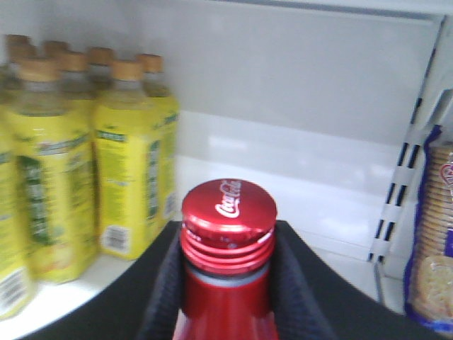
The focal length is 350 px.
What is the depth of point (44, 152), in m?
0.297
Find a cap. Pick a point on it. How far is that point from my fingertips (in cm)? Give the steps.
Where the fingertips would meet: at (226, 247), depth: about 12.0 cm
Cap: at (228, 212), depth: about 9.1 cm
Forward = object depth - fingertip depth = 9.1 - 12.0 = -2.9 cm
Right of the fingertips: about 0.1 cm
Down from the fingertips: about -1.6 cm
Total distance = sqrt(forward^2 + right^2 + down^2) = sqrt((-2.9)^2 + 0.1^2 + (-1.6)^2) = 3.3 cm
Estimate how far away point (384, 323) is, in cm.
6.1
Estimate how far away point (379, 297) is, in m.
0.386
